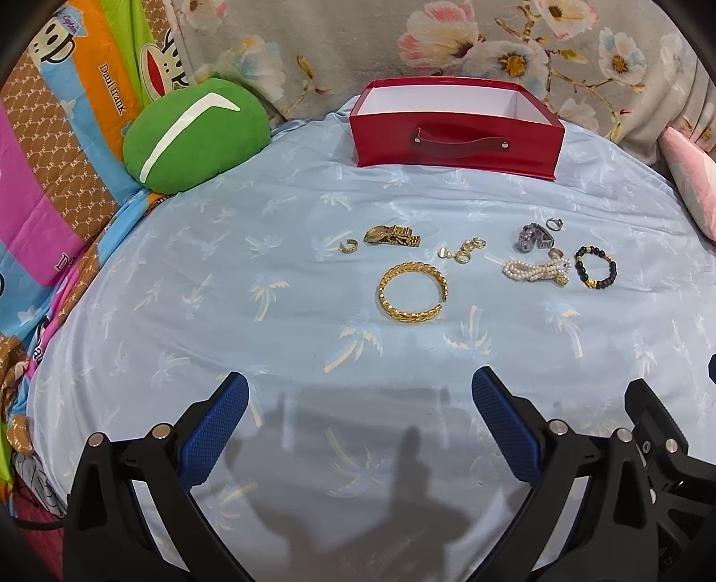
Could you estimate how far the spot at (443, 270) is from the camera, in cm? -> In this image, the depth of the spot at (443, 270) is roughly 23.7 cm.
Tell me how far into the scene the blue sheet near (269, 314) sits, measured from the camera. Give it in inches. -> The z-distance from the camera to the blue sheet near (269, 314) is 9.0 in.
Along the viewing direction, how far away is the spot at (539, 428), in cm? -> Along the camera's viewing axis, the spot at (539, 428) is 6.4 cm out.
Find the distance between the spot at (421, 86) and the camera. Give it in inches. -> Measured from the camera, the spot at (421, 86) is 17.8 in away.
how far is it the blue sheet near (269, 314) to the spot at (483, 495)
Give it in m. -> The direct distance between the blue sheet near (269, 314) and the spot at (483, 495) works out to 0.212 m.
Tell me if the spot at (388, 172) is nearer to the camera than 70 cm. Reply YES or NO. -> YES.
